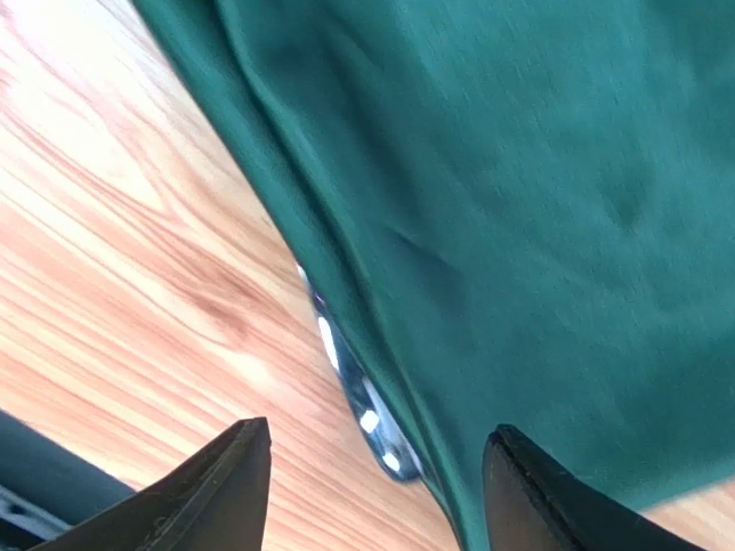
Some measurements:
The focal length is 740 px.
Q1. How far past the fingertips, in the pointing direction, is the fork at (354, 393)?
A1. 0.031 meters

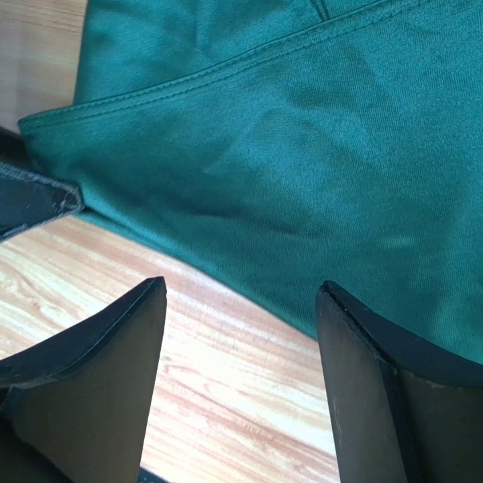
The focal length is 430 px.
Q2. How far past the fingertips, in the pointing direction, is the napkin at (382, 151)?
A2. 0.052 meters

